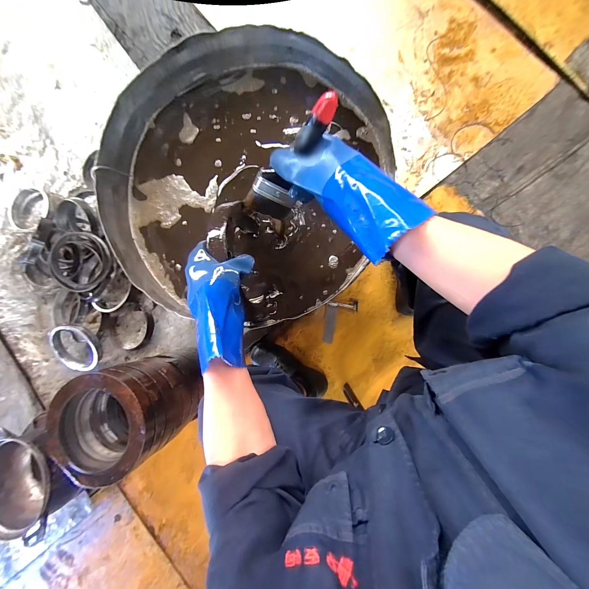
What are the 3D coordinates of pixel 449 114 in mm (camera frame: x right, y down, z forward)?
(502, -585, 819)

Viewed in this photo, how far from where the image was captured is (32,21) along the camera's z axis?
98.7cm

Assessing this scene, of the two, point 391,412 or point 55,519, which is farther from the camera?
point 55,519

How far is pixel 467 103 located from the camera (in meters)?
0.815

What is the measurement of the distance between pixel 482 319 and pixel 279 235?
0.381 meters

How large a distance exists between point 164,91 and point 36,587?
1.725 m

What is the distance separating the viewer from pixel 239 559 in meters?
0.219

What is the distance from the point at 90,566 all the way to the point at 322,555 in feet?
4.256

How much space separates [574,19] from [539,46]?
0.399 ft

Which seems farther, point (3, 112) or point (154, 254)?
point (3, 112)

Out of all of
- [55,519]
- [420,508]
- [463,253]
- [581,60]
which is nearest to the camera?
[420,508]

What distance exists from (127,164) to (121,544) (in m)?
1.249

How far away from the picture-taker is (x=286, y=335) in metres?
0.847

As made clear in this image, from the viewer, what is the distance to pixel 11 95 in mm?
980

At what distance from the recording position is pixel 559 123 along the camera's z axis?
0.780 metres

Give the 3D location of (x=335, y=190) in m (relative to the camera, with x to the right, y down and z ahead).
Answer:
(0.049, -0.126, 0.304)

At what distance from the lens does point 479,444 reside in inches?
7.09

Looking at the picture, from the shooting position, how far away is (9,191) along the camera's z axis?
3.133 feet

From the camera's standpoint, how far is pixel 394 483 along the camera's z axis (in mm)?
225

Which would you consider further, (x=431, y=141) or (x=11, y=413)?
(x=11, y=413)

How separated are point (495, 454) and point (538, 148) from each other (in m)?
1.028

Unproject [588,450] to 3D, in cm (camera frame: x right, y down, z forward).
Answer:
(17.1, 9.0, 14.6)

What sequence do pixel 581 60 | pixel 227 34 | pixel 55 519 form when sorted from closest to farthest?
pixel 227 34 → pixel 581 60 → pixel 55 519
